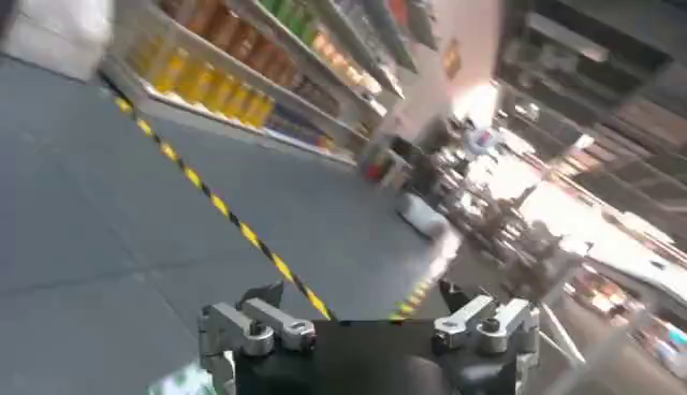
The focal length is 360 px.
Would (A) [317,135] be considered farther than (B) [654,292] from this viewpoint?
Yes

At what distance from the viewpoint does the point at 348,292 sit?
4.890 feet

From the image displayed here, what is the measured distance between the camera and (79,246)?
30.43 inches

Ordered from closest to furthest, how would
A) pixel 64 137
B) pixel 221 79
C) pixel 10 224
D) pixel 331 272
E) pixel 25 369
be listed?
pixel 25 369 < pixel 10 224 < pixel 64 137 < pixel 331 272 < pixel 221 79

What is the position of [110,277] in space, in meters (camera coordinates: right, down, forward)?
(-0.511, 0.157, 0.757)

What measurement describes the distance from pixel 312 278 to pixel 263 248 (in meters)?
0.23

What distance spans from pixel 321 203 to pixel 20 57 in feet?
5.38

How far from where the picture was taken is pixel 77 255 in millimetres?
748

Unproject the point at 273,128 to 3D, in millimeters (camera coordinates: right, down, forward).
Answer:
(-597, -611, 2852)

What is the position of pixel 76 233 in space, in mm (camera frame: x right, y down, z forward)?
(-615, 66, 799)

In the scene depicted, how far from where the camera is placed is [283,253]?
4.630 ft

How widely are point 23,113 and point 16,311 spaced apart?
2.645 ft

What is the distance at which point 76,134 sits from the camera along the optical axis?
45.79 inches

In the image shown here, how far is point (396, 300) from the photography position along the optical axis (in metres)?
1.80

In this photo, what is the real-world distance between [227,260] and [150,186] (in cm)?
37.6

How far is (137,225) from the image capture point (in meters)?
0.96

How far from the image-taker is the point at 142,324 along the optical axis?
0.71 m

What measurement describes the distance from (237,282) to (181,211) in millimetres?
339

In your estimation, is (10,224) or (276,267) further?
(276,267)

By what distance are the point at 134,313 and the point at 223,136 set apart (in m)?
1.76

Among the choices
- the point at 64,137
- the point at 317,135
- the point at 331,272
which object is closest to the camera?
the point at 64,137

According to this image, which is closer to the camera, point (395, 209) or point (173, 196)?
point (173, 196)

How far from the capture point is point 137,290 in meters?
0.78
